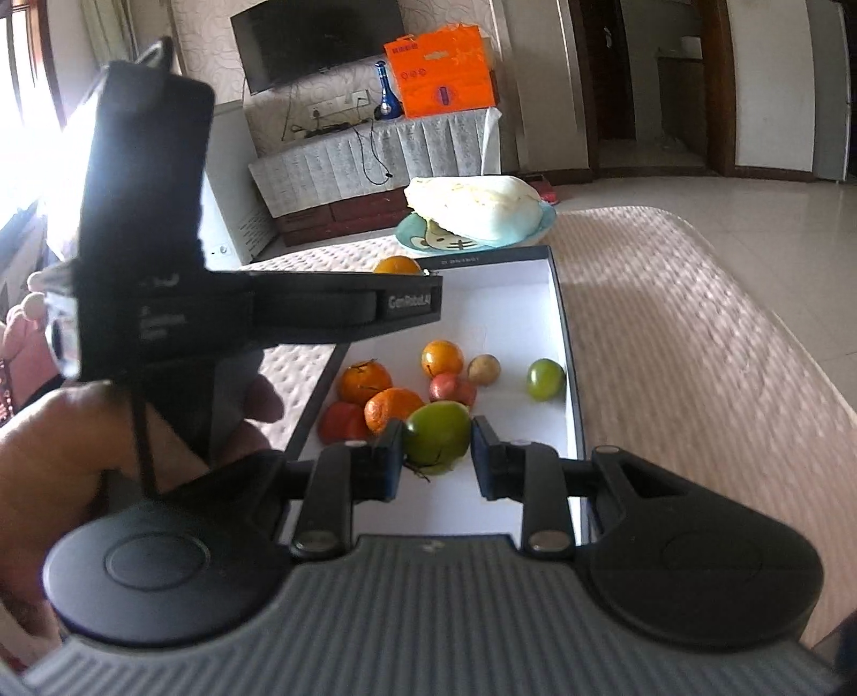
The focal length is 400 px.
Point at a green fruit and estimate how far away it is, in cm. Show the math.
Pixel: (546, 378)
Opposite edges: (546, 358), (546, 400)
Size in pixels = 400 − 358 = 42 px
True size ≈ 2.8 cm
Distance = focal length × true size ÷ size in pixels = 400 × 2.8 ÷ 42 = 26.7 cm
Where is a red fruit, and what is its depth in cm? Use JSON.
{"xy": [343, 421], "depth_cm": 25.6}
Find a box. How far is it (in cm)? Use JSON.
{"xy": [442, 71], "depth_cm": 141.7}
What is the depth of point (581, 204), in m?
1.83
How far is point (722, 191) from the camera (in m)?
1.76
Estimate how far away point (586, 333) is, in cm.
32.1
